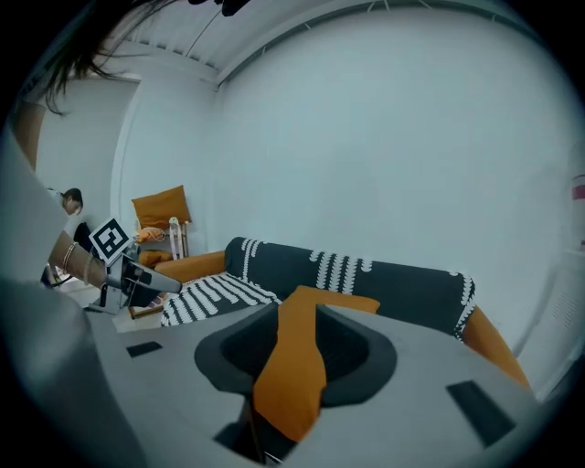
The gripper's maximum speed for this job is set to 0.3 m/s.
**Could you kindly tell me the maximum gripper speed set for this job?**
The maximum gripper speed is set to 0.3 m/s.

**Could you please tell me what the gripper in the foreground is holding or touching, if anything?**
An orange piece of fabric

**So how far away from us is the cushion at <334, 301> in this picture? (in centimeters) Round it.**
52

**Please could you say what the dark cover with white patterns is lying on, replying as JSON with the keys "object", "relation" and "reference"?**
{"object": "dark cover with white patterns", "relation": "on", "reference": "sofa"}

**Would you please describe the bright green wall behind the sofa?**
The wall behind the sofa is not bright green; it is a plain, pale white or bluish-grey.

